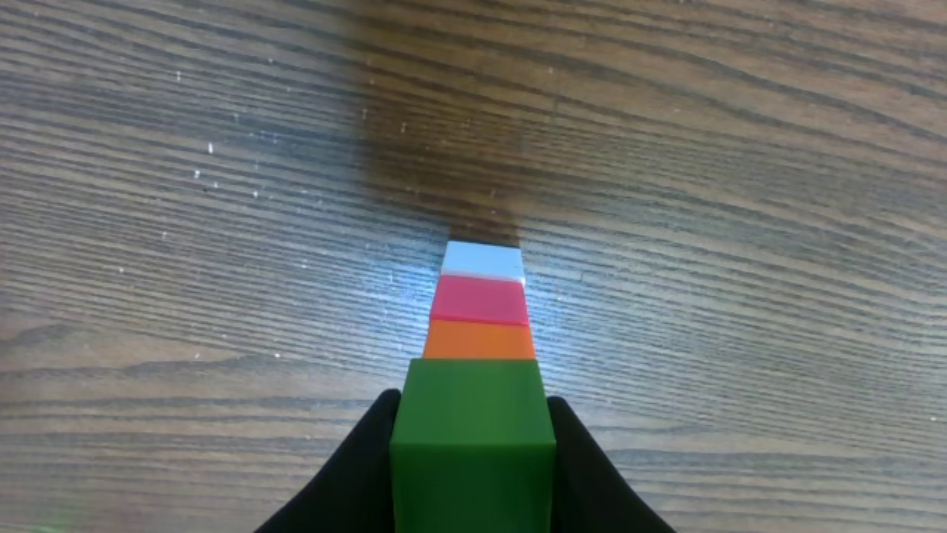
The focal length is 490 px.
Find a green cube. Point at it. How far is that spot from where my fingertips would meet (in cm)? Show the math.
Where the fingertips would meet: at (472, 420), depth ~ 9.9 cm
Green cube: at (471, 438), depth ~ 7.4 cm
Ahead = object depth - fingertip depth = 7.4 - 9.9 = -2.5 cm
Right of the fingertips ~ 0.0 cm
Down from the fingertips ~ -0.5 cm
Total distance = sqrt(ahead**2 + right**2 + down**2) = sqrt((-2.5)**2 + 0.0**2 + (-0.5)**2) = 2.5 cm
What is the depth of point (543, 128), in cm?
15.5
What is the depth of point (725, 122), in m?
0.152
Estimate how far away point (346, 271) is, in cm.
17.5
